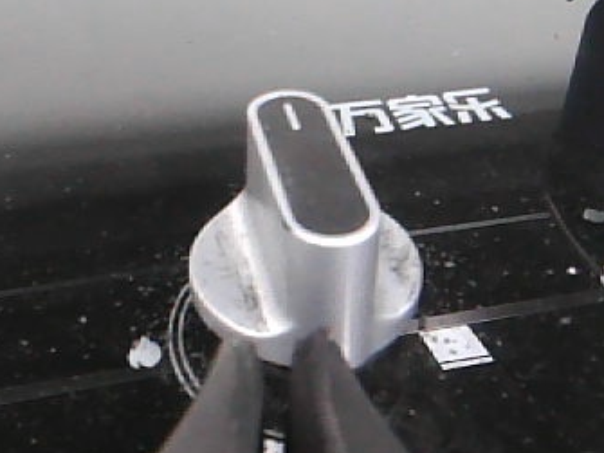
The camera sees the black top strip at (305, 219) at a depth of 136mm.
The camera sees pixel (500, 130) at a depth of 235mm.
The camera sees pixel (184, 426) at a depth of 85mm.
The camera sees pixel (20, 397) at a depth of 160mm.
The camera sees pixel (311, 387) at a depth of 91mm.
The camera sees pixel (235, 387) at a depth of 92mm.
